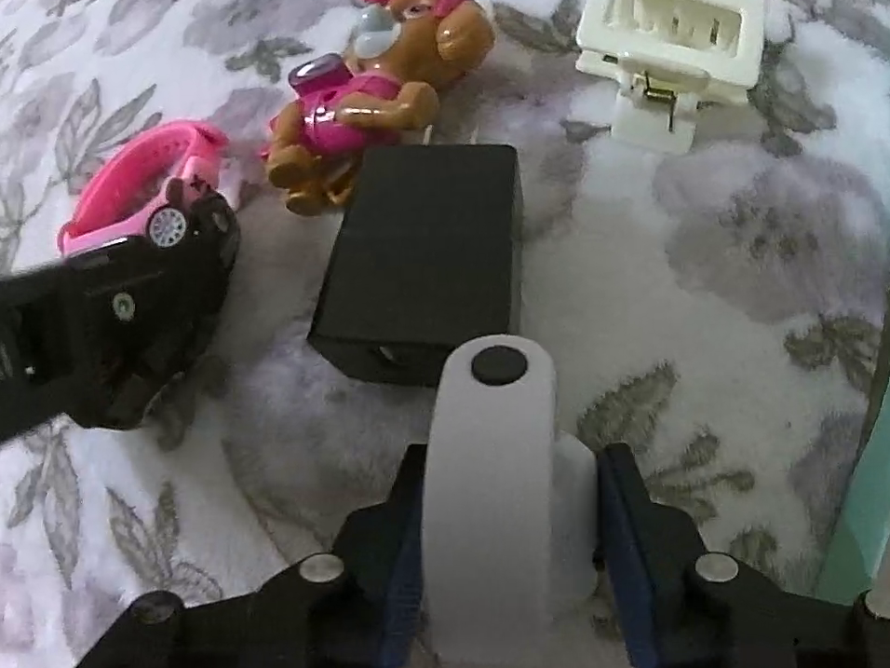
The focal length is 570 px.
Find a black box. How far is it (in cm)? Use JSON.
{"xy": [425, 257], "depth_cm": 11.6}
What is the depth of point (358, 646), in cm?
6.7
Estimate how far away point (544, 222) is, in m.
0.148
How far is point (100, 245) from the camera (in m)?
0.131
